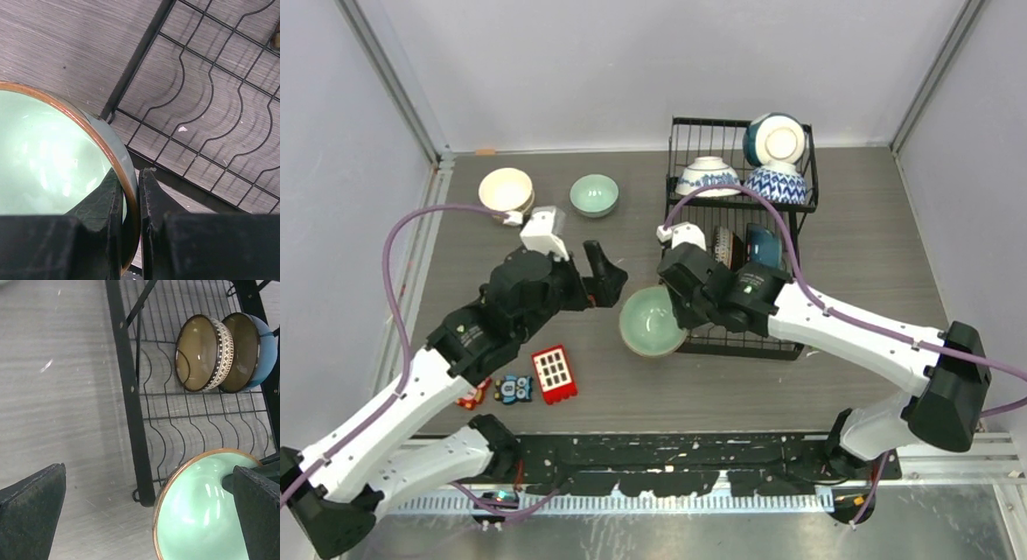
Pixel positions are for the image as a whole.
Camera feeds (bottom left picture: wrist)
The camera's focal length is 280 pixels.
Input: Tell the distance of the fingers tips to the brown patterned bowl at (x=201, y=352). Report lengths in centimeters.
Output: about 34.2 cm
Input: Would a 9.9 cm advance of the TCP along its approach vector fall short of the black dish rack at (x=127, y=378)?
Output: yes
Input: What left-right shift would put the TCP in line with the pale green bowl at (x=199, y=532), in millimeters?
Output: right 46 mm
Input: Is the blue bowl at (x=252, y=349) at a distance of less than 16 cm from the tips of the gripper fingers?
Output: no
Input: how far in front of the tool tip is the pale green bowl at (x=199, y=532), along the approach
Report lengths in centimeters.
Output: about 2.0 cm
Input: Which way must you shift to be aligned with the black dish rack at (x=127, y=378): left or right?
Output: left
